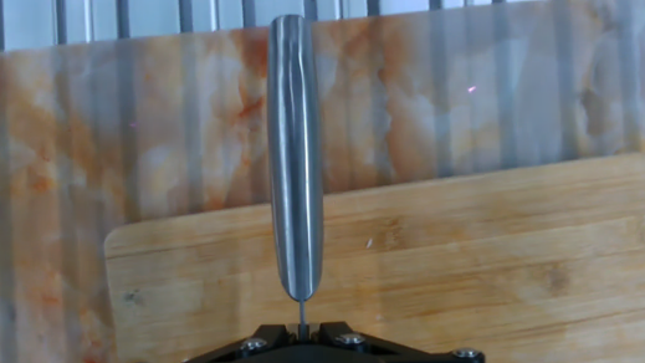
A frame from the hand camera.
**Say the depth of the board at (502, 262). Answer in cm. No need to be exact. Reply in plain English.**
34 centimeters, roughly.

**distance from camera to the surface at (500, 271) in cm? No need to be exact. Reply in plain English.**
Maybe 34 centimeters.

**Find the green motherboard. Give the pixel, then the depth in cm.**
No green motherboard in view, so I can't say.

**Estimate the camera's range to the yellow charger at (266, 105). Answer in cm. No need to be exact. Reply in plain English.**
I don't see a yellow charger.

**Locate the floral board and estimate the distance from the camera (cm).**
There isn't a floral board in this view.

